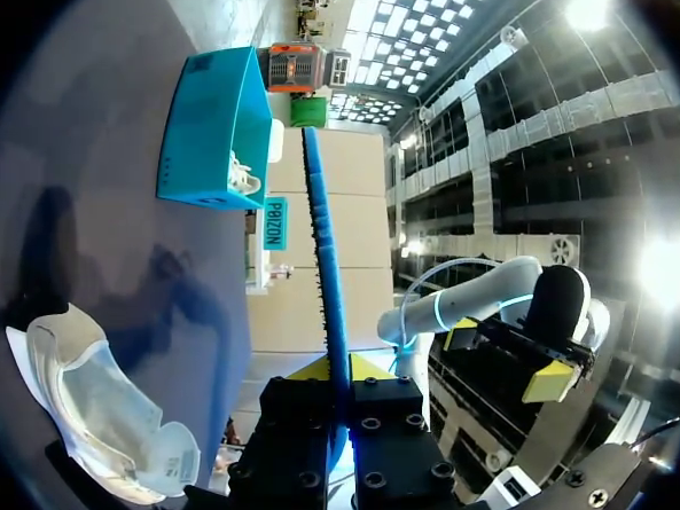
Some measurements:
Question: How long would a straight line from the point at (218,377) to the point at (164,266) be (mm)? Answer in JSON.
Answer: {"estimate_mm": 396}

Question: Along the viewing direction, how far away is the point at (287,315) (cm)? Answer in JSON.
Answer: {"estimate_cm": 219}

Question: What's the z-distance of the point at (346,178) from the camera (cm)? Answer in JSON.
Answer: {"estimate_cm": 253}

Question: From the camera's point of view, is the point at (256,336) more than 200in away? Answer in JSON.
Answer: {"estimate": false}

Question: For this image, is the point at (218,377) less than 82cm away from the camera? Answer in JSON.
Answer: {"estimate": true}

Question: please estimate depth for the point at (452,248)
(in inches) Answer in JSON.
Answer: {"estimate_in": 241}

